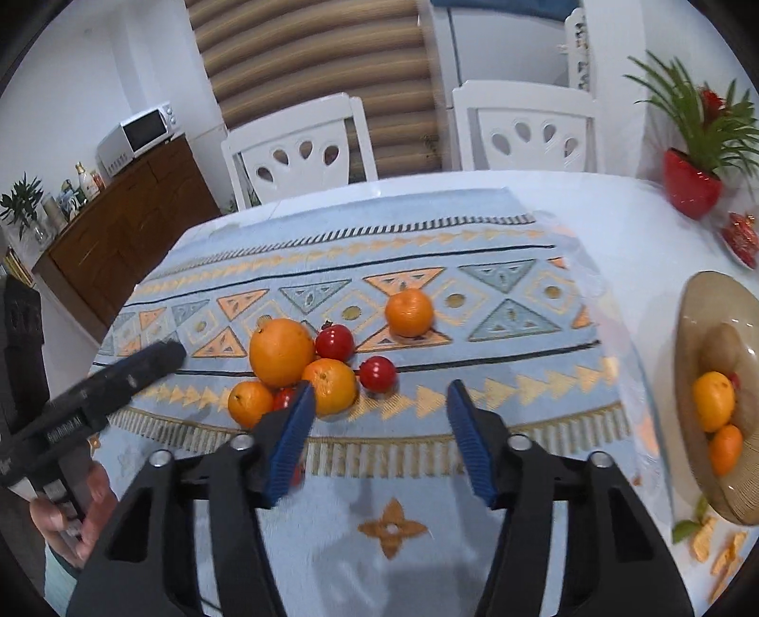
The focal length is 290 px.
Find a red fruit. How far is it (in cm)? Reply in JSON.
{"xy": [377, 373], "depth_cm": 21.8}
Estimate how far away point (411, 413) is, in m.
0.214
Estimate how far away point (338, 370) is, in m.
0.218
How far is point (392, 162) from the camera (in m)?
1.635
